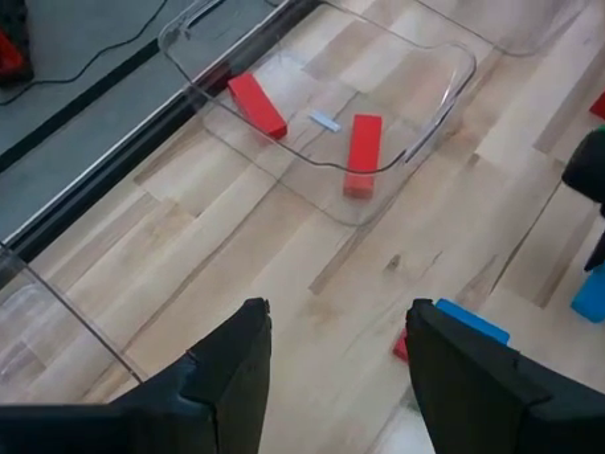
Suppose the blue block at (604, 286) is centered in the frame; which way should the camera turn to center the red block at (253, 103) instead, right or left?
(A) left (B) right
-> A
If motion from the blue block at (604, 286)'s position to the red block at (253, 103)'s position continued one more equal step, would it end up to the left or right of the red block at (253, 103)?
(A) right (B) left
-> B
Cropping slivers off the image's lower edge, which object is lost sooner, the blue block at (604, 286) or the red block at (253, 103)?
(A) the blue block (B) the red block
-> A
